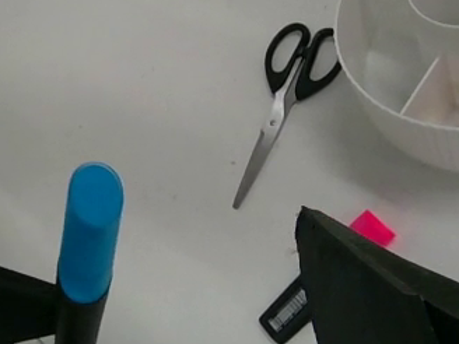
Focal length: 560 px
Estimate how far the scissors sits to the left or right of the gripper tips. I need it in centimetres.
11.2 centimetres to the right
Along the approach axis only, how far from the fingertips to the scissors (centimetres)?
23.9 centimetres
